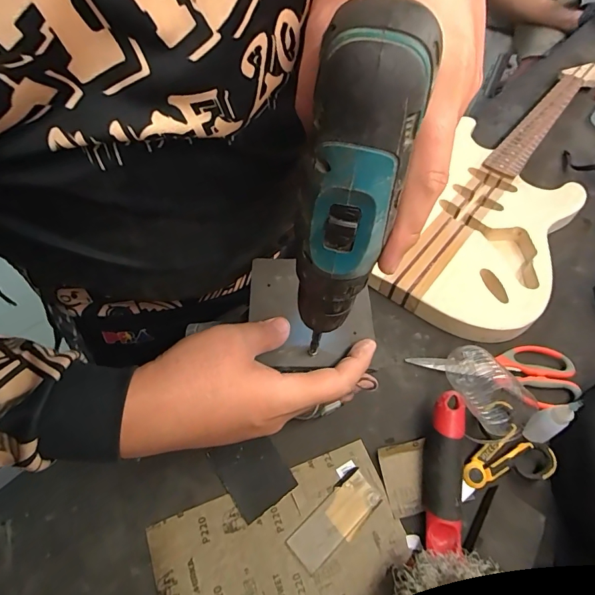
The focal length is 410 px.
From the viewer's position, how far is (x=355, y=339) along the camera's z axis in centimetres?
33.7

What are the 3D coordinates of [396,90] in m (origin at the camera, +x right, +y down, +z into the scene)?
(0.035, -0.072, 0.141)

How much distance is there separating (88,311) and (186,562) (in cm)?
25.7

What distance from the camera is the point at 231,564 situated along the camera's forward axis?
37.2 cm

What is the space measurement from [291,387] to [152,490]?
23.1 centimetres

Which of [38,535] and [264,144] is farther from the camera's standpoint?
[38,535]

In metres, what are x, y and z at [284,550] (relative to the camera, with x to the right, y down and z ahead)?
(-0.012, 0.237, 0.380)

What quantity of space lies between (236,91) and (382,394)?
379mm

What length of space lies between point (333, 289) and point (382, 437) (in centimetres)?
28.5

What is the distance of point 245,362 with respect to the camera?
26.9 centimetres

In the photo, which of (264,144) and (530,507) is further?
(530,507)

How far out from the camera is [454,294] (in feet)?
1.73

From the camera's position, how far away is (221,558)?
0.37m

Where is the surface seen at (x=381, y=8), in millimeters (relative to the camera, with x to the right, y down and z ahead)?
(29, -98, 138)

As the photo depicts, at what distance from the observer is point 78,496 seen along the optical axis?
0.40 m

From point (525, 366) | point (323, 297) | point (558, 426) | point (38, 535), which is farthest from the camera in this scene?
point (525, 366)

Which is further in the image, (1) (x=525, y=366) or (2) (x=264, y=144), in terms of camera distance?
(1) (x=525, y=366)

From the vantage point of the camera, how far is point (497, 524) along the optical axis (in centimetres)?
38.4

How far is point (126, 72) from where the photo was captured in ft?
0.58

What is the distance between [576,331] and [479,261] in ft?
0.52

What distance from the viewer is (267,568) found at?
37.1 cm

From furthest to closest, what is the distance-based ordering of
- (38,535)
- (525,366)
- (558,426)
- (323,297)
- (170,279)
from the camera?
(525,366)
(558,426)
(38,535)
(170,279)
(323,297)

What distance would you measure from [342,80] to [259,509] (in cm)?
38.7
